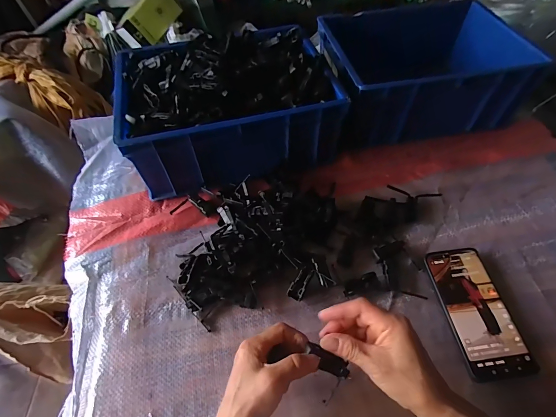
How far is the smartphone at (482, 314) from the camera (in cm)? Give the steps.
Edge pixels: (440, 251), (508, 377)
Actual size across the line of sight ≈ 18.5 cm
Apparent size = √((508 - 440)² + (377 - 251)²) = 143 px
Focal length ≈ 310 px
Depth = focal length × actual size / apparent size = 310 × 18.5 / 143 = 40.1 cm
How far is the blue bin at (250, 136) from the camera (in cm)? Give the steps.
Edge pixels: (113, 140), (343, 88)
Actual size across the line of sight ≈ 40.8 cm
Apparent size = √((343 - 113)² + (140 - 88)²) = 236 px
Depth = focal length × actual size / apparent size = 310 × 40.8 / 236 = 53.6 cm
